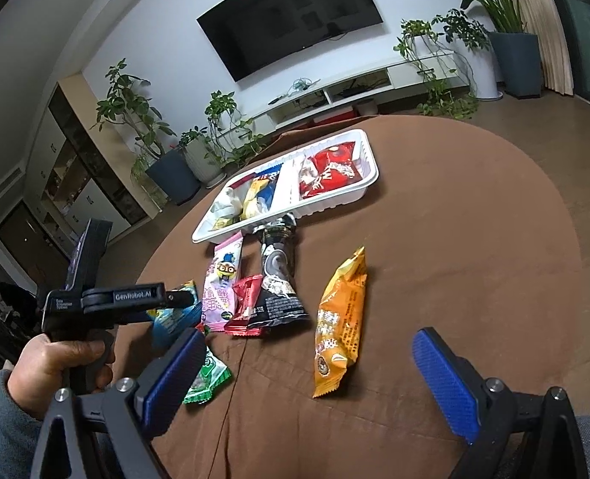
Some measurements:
distance camera pixel (130, 337)
Answer: 0.32 metres
How far is pixel (367, 349) from me, looking through this camera?
Answer: 0.16 metres
Do you think pixel (223, 99) or pixel (115, 267) is closer to the camera?
Answer: Pixel (223, 99)
Give me the depth of pixel (176, 183).
Answer: 2.23 metres
